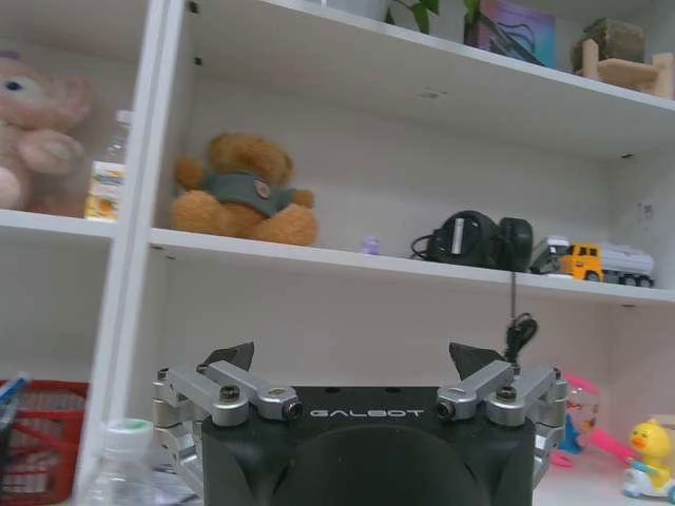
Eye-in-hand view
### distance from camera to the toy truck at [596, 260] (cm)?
Somewhere near 78.4 cm.

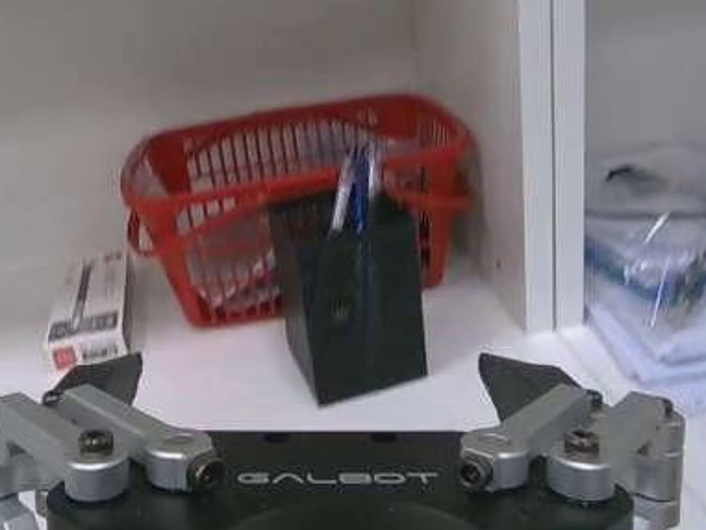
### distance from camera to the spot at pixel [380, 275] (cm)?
Somewhere near 41.9 cm.

